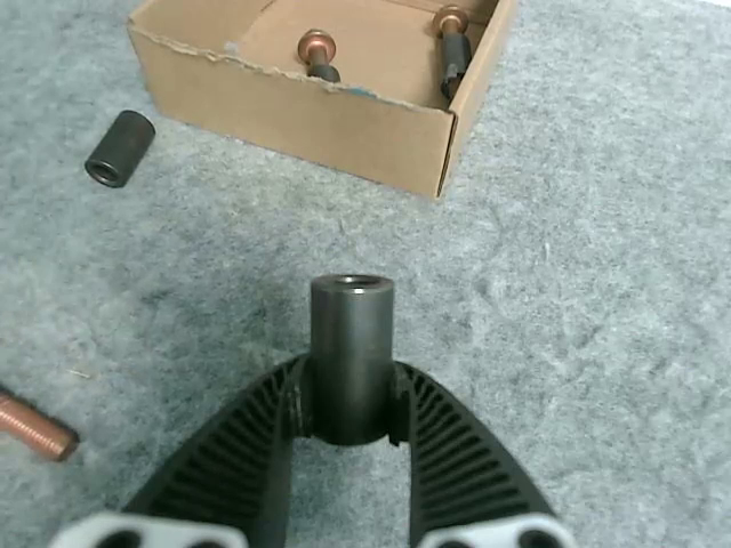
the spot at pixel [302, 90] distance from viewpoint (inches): 8.4
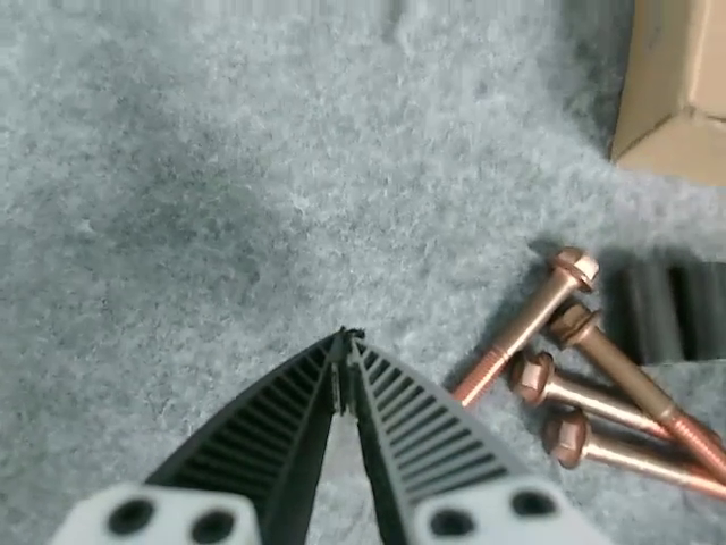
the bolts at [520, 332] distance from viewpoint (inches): 7.3
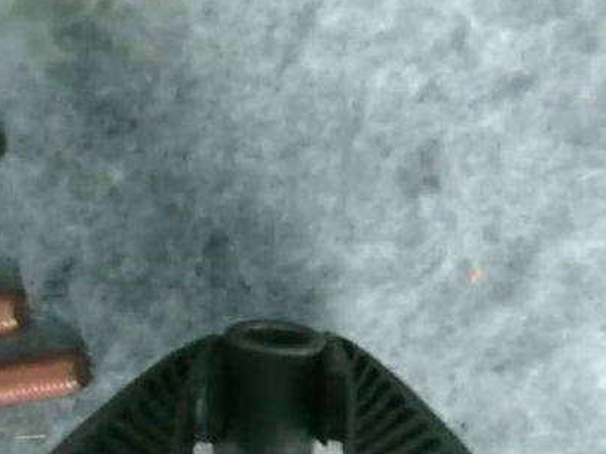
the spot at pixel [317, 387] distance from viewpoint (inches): 4.4
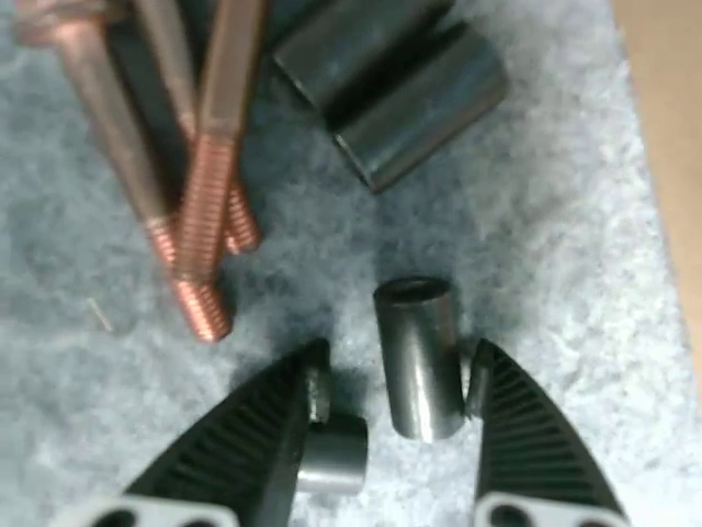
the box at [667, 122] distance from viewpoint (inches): 4.2
